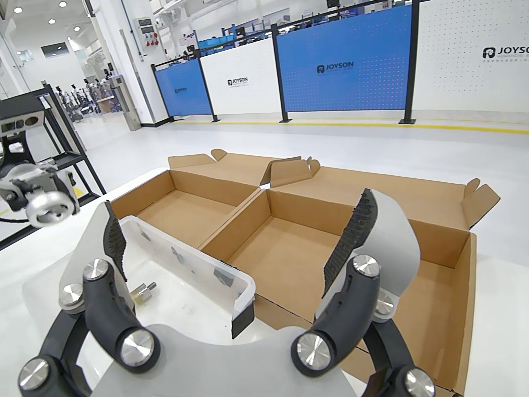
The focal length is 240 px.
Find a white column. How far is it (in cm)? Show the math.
Position in the image: (115, 20)
Opposite edges: (98, 29), (152, 14)
Size in pixels = √((152 − 98)² + (29 − 14)²) = 56 px
True size ≈ 88.7 cm
Distance from the camera = focal length × true size / size in pixels = 240 × 88.7 / 56 = 380.1 cm
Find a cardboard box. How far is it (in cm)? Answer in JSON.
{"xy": [281, 238], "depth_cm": 45.6}
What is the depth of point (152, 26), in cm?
384.9
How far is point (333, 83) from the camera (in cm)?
268.9
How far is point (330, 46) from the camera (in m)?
2.486
